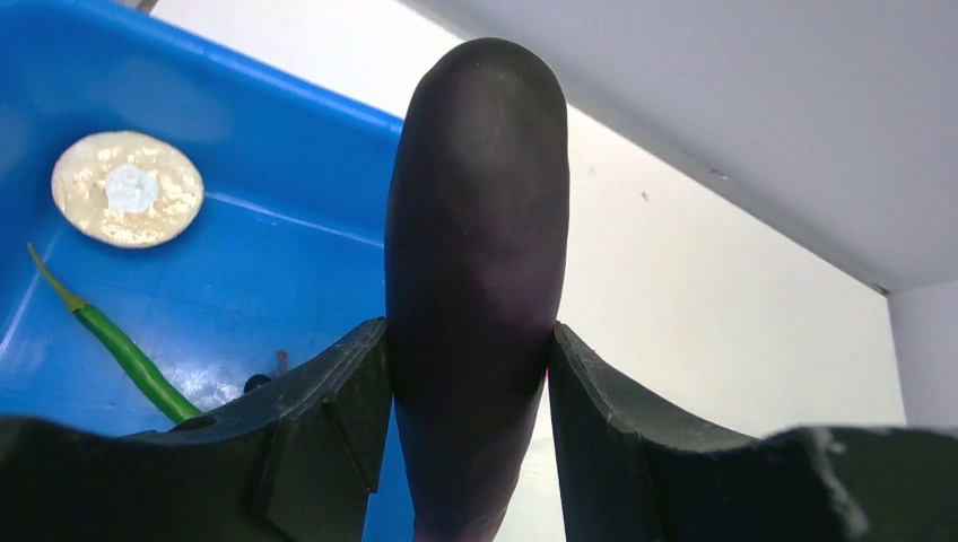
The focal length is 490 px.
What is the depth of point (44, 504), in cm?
3.5
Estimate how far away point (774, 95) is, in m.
0.578
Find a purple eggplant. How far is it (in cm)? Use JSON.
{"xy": [477, 215], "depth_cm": 10.7}
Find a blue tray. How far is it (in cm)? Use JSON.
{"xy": [264, 282], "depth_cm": 36.8}
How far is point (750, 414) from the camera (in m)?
0.590
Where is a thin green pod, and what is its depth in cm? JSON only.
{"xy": [174, 405], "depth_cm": 30.9}
